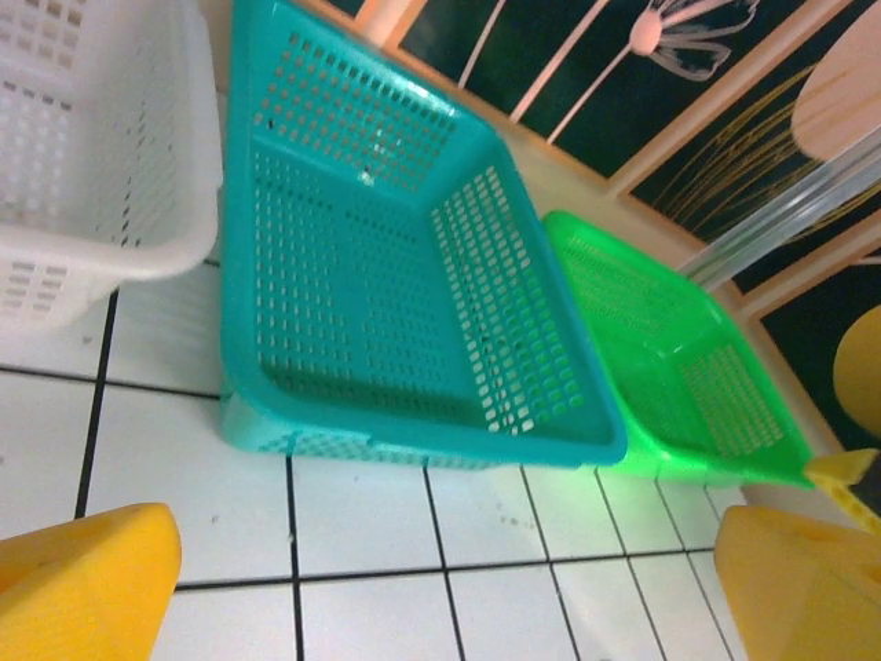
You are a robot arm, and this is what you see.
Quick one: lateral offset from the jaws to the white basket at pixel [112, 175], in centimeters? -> Around 18.3 centimeters left.
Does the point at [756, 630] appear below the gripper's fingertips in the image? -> Yes.
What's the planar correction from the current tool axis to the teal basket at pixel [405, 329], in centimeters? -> You'd move 2.9 centimeters left and 11.9 centimeters down.
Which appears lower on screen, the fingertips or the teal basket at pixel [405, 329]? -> The fingertips are lower in the photo.
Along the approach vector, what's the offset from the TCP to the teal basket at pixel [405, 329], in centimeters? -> 32.3 centimeters from the fingertips.
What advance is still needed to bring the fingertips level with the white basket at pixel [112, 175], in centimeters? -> 23.6 centimeters.
